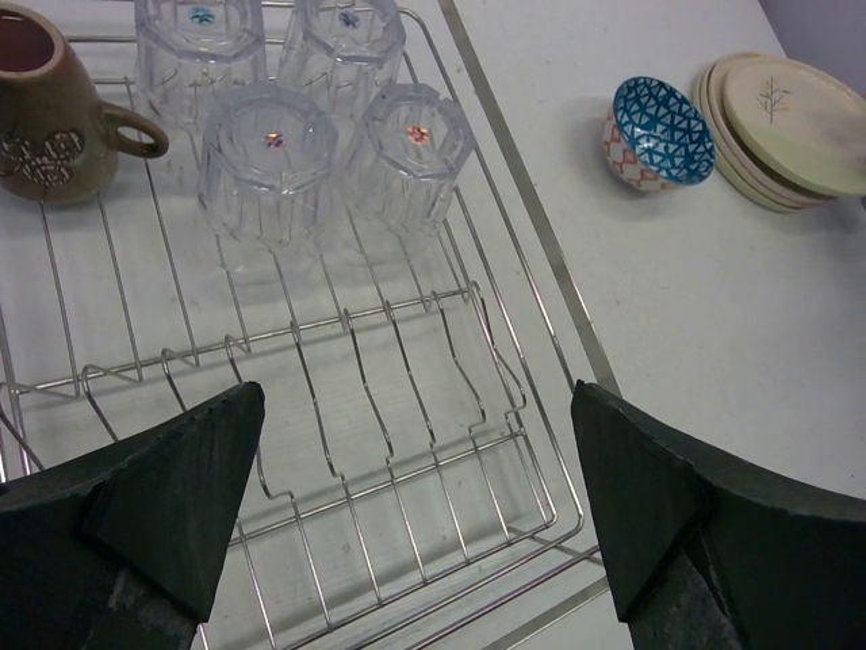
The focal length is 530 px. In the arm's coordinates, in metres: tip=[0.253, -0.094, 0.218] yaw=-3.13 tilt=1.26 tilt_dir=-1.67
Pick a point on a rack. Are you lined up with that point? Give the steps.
Rack: at (410, 463)
Spot straight below the gripper: (307, 490)
Offset right in the image ~ 0.067 m
Offset up in the image ~ 0.020 m
Image right, in the arm's axes = (cos(yaw), sin(yaw)) = (cos(-3.13), sin(-3.13)) = (-1.000, -0.012)
Image up, in the arm's axes = (-sin(yaw), cos(yaw)) = (0.012, -1.000)
Move = offset right * image right + offset up * image up = 0.067 * (-1.000, -0.012) + 0.020 * (0.012, -1.000) = (-0.067, -0.021) m
New position = tip + move = (0.253, -0.094) + (-0.067, -0.021) = (0.186, -0.115) m
Length of the move = sqrt((-0.067)**2 + (-0.021)**2) = 0.070 m
Lined up (within 0.02 m)? 0.070 >= 0.02, so no
